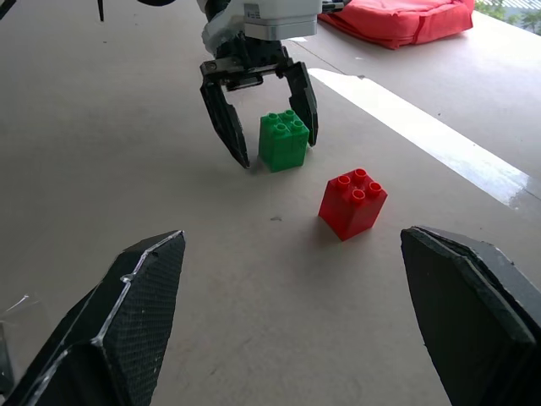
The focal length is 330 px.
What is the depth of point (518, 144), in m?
0.337
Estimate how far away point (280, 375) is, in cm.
17.9
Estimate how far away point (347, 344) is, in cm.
19.2
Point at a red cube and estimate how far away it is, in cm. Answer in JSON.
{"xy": [353, 199], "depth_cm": 21.9}
